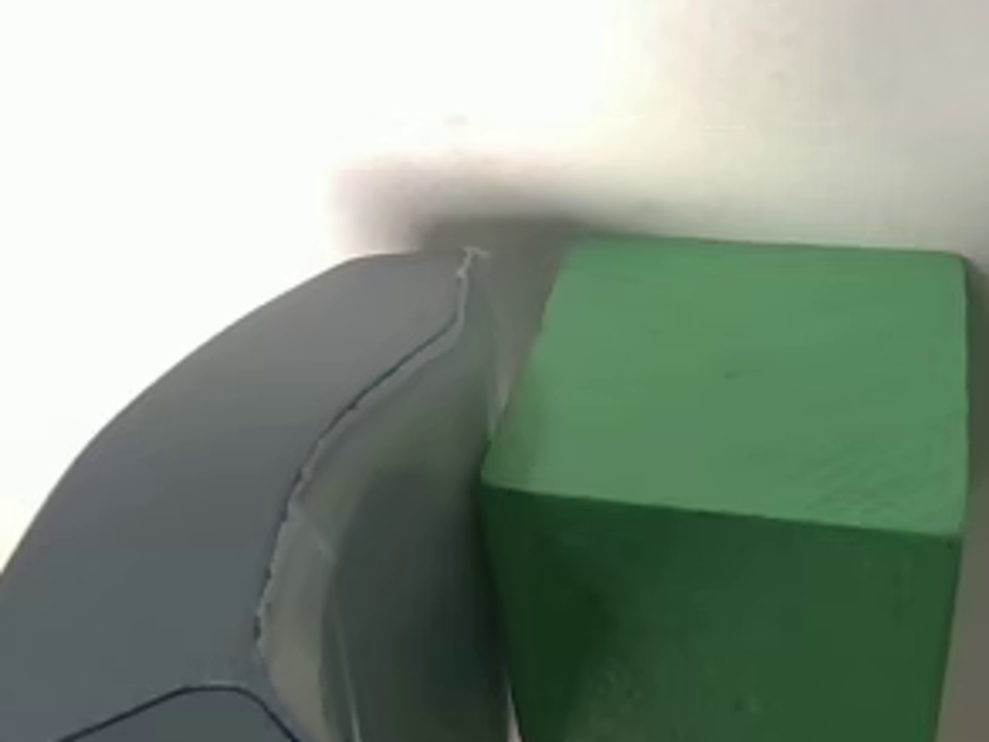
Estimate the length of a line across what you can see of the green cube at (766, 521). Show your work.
Physical size ~ 3.8 cm
Edge pixels: (483, 506), (964, 532)
Size in the image = sqrt((964 - 483)**2 + (532 - 506)**2) = 482 px
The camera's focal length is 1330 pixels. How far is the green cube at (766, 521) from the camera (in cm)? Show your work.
Distance from the camera = focal length * physical size / size in the image = 1330 * 3.8 / 482 = 10.5 cm
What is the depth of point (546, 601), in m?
0.115
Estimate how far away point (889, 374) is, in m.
0.114
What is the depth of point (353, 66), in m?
0.136
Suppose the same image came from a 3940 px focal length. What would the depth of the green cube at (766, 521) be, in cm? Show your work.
Distance from the camera = focal length * physical size / size in the image = 3940 * 3.8 / 482 = 31.1 cm
